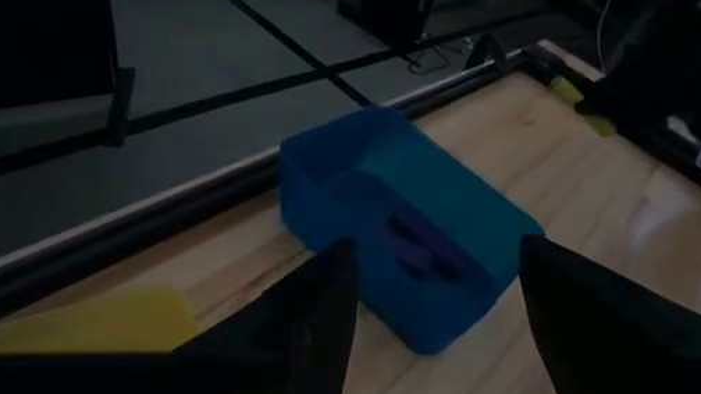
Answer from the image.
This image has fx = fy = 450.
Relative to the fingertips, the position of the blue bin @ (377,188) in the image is higher.
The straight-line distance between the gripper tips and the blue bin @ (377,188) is 12.2 in.
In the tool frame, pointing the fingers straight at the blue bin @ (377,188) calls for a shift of 1.2 in to the left and 3.8 in down.
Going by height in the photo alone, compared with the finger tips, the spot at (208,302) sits lower.
